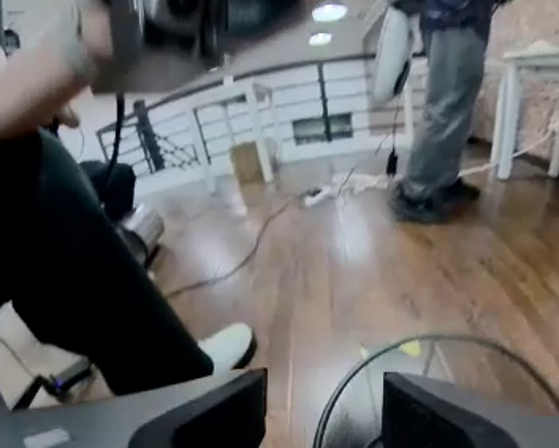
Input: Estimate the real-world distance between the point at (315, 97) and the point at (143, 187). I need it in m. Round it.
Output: approx. 2.31 m
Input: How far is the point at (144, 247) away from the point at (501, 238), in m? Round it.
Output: approx. 1.51 m
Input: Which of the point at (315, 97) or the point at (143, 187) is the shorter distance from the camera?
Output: the point at (315, 97)
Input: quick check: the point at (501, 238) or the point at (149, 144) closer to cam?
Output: the point at (501, 238)
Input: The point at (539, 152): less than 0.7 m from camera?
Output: no
